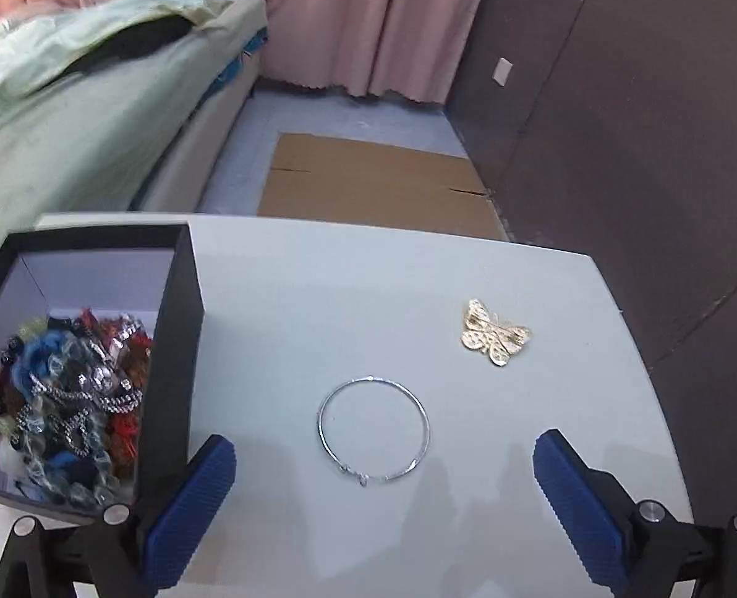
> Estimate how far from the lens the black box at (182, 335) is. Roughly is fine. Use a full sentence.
Seen from the camera, the black box at (182, 335) lies at a depth of 14 cm.
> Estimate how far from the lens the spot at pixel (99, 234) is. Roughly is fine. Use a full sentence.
Seen from the camera, the spot at pixel (99, 234) lies at a depth of 13 cm.
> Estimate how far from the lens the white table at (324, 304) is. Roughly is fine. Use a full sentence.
Seen from the camera, the white table at (324, 304) lies at a depth of 20 cm.
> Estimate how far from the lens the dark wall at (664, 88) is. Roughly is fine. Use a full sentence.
Seen from the camera, the dark wall at (664, 88) lies at a depth of 46 cm.
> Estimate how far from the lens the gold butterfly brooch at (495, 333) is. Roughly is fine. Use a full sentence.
Seen from the camera, the gold butterfly brooch at (495, 333) lies at a depth of 21 cm.
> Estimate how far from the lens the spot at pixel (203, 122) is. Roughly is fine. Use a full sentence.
Seen from the camera, the spot at pixel (203, 122) lies at a depth of 69 cm.
